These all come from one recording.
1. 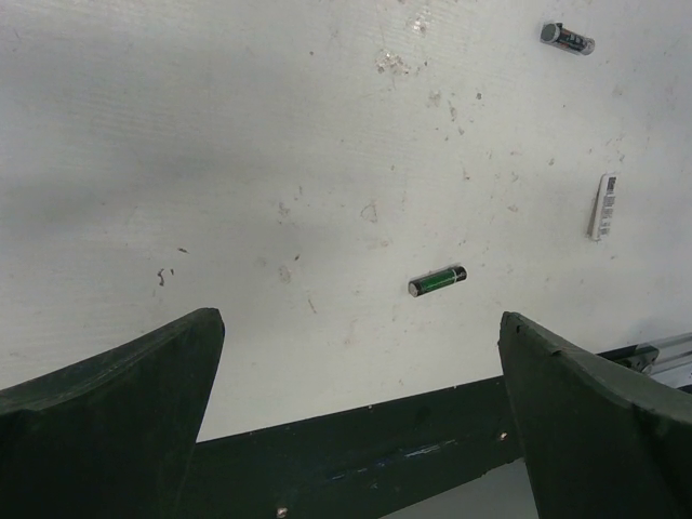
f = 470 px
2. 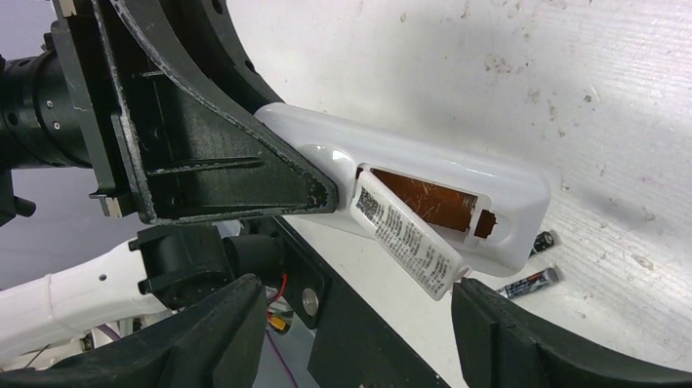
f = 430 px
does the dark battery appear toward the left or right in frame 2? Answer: right
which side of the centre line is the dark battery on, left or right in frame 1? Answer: right
